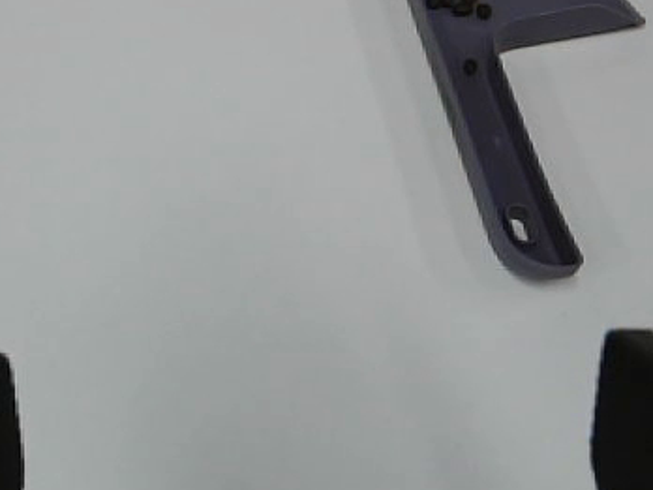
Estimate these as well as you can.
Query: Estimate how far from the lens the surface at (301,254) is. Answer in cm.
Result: 40.3 cm
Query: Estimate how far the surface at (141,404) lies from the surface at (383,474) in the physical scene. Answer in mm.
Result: 98 mm
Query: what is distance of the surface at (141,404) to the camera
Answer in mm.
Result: 372 mm
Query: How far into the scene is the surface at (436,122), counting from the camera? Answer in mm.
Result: 435 mm
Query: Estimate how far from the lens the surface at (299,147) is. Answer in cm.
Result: 43.2 cm
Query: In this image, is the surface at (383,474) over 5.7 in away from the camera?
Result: yes
